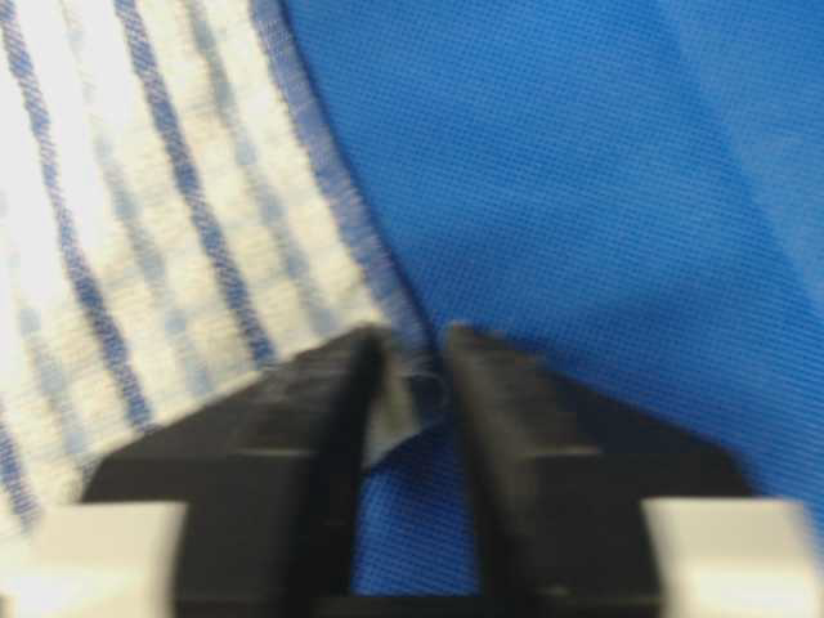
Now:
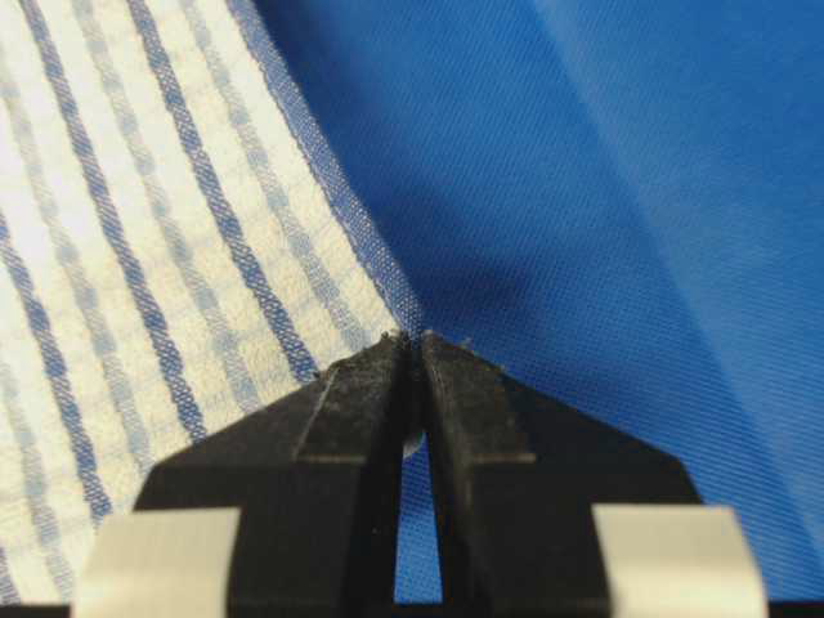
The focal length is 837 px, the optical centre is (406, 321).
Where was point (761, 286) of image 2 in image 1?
out of view
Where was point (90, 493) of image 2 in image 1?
[23, 504]
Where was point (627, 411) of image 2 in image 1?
[715, 395]
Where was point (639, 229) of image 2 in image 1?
[733, 160]
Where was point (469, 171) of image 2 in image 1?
[514, 84]
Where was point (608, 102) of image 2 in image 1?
out of view
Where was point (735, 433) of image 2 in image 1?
out of view
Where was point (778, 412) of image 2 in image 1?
out of view
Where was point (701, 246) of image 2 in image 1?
[813, 183]
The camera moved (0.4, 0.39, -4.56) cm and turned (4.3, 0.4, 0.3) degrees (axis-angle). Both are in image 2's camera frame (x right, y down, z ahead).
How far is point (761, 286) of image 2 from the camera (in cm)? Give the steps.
Match in image 1: out of view, so can't triangulate
Depth ≈ 20.8 cm
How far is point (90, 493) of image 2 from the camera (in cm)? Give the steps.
Match in image 1: (23, 504)
Lens distortion: small
With the camera's turn undone = (23, 504) rotated by (-4.3, -0.4, -0.3) degrees = (9, 574)
Shift in x = 9 − 90 = -81 px
Pixels from centre = 9 − 406 = -397 px
Depth = (focal length × move right − pixels from centre × move ahead) / shift = (837 × 0.4 − (-397) × (-4.56)) / (-81) = (334.8 − 1810.32) / (-81) = -1475.52 / (-81) = 18.2 cm
